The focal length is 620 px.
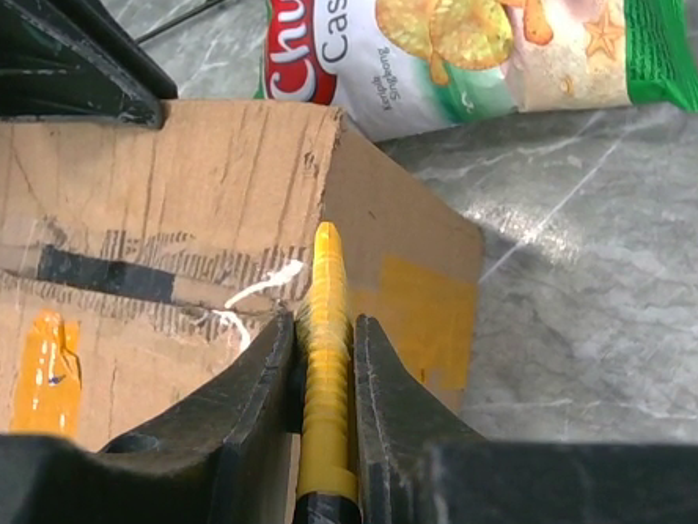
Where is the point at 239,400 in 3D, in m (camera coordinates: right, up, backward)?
(-0.016, -0.021, -0.093)

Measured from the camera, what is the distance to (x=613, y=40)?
0.280 meters

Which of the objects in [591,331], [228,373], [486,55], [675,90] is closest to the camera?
[228,373]

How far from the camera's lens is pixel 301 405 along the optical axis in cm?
12.5

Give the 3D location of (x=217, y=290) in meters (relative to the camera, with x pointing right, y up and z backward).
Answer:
(-0.050, -0.011, -0.235)

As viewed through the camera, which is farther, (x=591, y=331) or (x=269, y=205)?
(x=591, y=331)

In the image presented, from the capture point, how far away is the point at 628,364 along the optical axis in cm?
32.6

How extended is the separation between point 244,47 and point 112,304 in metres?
0.294

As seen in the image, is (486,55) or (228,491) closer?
(228,491)

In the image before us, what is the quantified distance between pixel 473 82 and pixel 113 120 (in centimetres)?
17.8

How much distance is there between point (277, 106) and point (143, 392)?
0.124 m

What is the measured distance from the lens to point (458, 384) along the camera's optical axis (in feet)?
1.167

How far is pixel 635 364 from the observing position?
1.064 feet

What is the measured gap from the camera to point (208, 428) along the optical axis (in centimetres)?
8.2

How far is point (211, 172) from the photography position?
249 mm

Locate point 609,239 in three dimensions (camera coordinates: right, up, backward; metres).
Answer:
(0.143, 0.012, -0.338)

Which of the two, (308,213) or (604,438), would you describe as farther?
(604,438)

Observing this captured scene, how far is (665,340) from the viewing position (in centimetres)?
31.9

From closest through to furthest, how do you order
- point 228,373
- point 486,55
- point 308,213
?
point 228,373 → point 308,213 → point 486,55

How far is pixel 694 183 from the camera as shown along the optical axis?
322 millimetres

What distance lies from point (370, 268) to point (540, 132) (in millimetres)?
172

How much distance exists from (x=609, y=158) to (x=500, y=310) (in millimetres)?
105

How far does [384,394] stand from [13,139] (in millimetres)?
292
